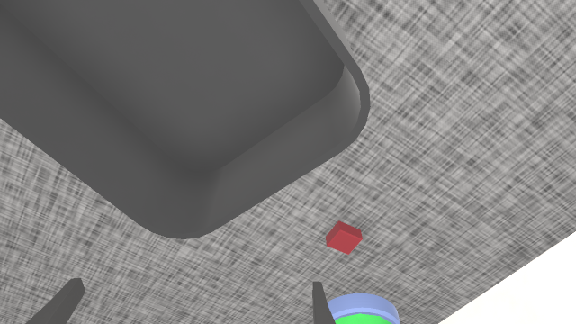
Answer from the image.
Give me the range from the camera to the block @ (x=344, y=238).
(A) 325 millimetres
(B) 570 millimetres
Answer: A
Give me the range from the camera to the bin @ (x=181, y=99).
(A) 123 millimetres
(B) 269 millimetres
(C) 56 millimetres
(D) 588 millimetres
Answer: B
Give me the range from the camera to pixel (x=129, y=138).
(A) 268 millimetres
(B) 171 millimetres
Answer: A
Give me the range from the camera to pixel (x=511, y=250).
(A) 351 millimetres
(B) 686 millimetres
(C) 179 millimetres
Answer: A
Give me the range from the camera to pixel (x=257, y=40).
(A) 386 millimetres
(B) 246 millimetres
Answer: B
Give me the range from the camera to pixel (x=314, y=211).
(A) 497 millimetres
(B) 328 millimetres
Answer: B
